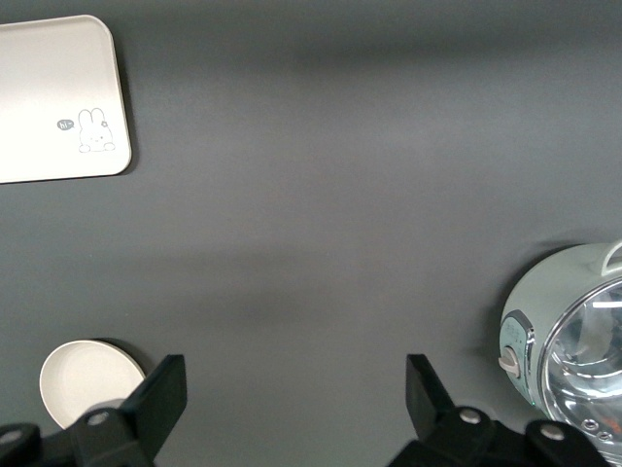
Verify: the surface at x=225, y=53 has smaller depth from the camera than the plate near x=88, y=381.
yes
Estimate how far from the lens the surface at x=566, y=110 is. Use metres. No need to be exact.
0.49 m
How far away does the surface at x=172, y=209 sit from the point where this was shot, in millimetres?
579 mm
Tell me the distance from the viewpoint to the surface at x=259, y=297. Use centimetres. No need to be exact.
59 cm
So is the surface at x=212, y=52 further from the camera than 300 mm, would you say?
yes
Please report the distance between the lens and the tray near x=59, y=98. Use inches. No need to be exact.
22 in
